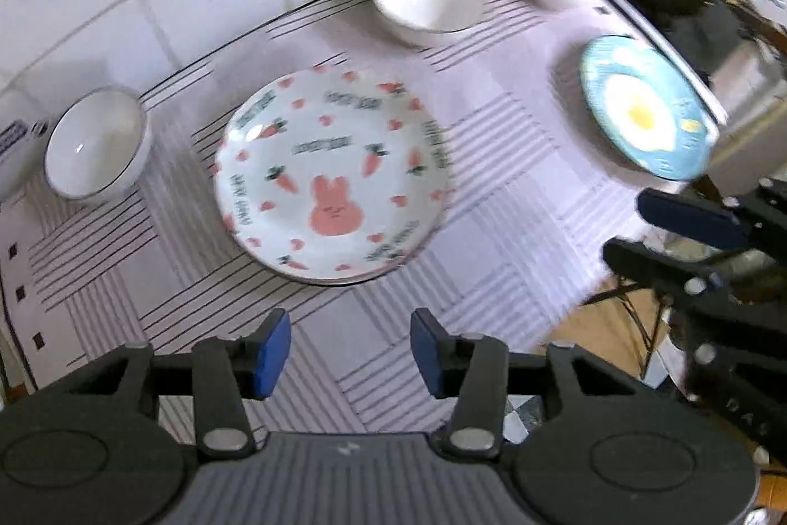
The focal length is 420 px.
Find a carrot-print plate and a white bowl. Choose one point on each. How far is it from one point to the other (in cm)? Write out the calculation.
Carrot-print plate: at (330, 168), depth: about 36.6 cm
White bowl: at (426, 0), depth: about 43.4 cm
Offset across the image: about 23.5 cm
Depth offset = 43.4 - 36.6 = 6.8 cm
Total distance = sqrt(offset across the image^2 + depth offset^2) = sqrt(23.5^2 + 6.8^2) = 24.5 cm
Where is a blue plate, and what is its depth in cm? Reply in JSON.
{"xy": [639, 97], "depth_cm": 40.6}
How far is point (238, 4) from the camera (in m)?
0.406
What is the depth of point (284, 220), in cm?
35.0
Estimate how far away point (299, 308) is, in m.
0.345
